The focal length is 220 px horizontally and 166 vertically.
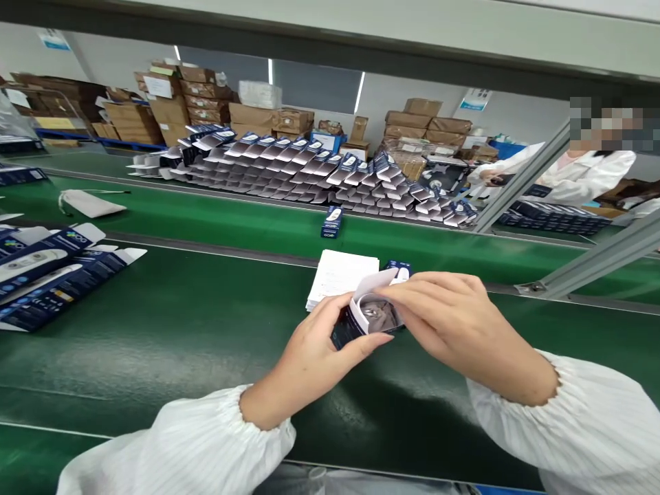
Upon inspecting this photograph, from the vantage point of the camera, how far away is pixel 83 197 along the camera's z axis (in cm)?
59.6

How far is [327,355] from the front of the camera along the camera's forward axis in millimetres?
186

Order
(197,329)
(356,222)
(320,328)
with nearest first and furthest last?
(320,328) < (197,329) < (356,222)

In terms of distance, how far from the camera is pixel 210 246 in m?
0.508

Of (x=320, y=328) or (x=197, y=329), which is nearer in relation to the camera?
(x=320, y=328)

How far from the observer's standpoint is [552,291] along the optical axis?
474mm

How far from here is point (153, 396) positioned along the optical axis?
267 mm

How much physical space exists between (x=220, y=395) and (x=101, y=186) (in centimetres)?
97.3

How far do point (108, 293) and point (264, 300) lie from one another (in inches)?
10.60

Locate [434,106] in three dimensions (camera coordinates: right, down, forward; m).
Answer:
(1.434, -2.563, 2.955)

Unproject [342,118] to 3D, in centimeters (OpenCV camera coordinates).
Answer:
(20.6, -278.8, 354.9)

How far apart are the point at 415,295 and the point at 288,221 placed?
55.0 cm

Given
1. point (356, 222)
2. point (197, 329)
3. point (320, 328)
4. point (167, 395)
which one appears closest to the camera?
point (320, 328)

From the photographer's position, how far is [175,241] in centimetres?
50.8

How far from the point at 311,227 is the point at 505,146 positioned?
159.38 inches

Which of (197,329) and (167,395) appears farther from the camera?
(197,329)

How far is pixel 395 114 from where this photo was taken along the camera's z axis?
8.437 ft

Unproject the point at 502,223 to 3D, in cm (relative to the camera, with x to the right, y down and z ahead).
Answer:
(72.8, -13.1, 89.9)

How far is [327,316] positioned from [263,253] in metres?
0.338

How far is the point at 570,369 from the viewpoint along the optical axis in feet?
0.494

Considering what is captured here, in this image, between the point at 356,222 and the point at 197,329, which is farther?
the point at 356,222

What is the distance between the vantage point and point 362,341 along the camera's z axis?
0.624 feet

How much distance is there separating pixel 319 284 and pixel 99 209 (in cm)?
67.0
